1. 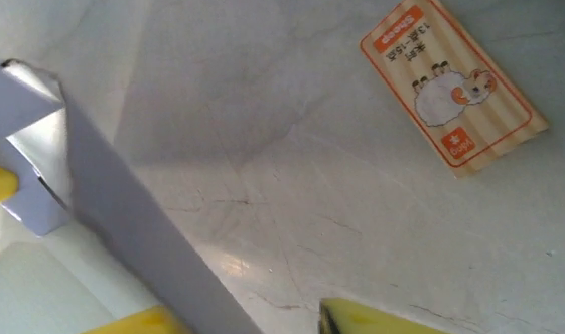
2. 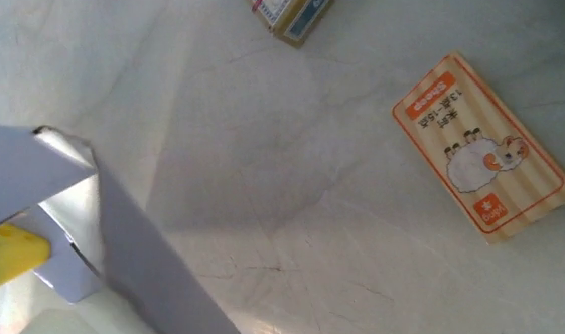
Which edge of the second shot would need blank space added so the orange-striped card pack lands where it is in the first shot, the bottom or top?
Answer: Bottom.
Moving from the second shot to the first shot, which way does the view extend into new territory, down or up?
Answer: Down.
